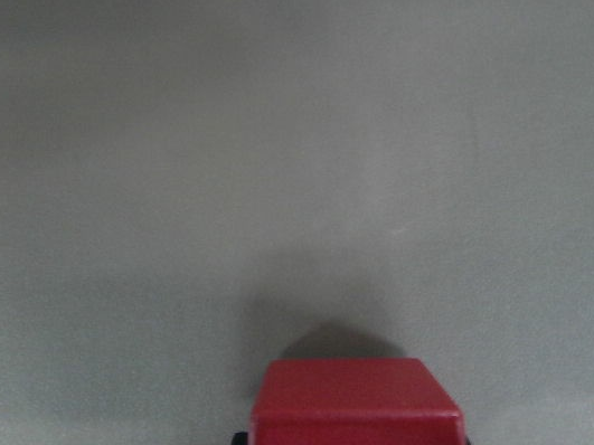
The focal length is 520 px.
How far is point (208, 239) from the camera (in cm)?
17.8
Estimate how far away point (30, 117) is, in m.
0.181
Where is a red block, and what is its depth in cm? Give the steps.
Pixel: (384, 400)
Edge pixels: (256, 401), (452, 401)
Apparent size = 452 − 256 = 196 px
Real size ≈ 4.8 cm
Depth = focal length × real size ÷ apparent size = 520 × 4.8 ÷ 196 = 12.7 cm
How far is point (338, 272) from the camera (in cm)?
17.7
